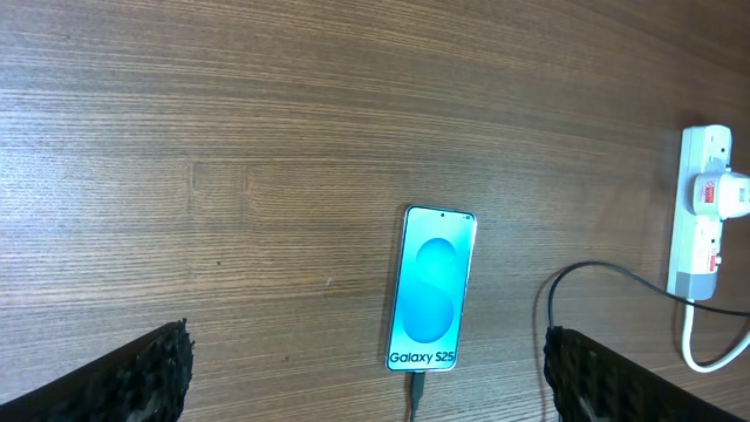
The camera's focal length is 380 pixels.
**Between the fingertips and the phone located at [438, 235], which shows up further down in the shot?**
the fingertips

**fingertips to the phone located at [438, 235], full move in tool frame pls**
right: 5.6 centimetres, down: 9.4 centimetres, forward: 22.2 centimetres

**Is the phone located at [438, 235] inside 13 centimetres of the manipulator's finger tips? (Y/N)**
N

